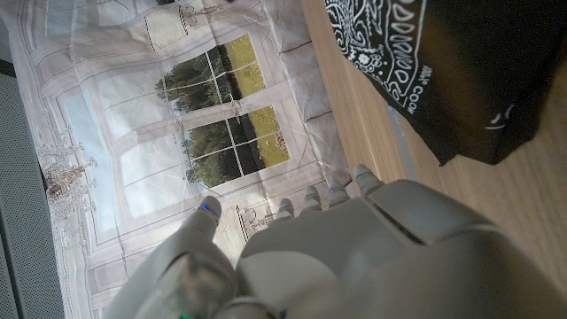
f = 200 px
Depth to the bandana seen at (443, 72), please. In mm, please. A rough figure will do. Number only.
114
depth from camera for the spot at (59, 232)
In mm, please. A rough figure will do. Number only.
550
Please report the distance between the lens and the spot at (45, 135). In mm, please. A rough figure will do. Number only.
558
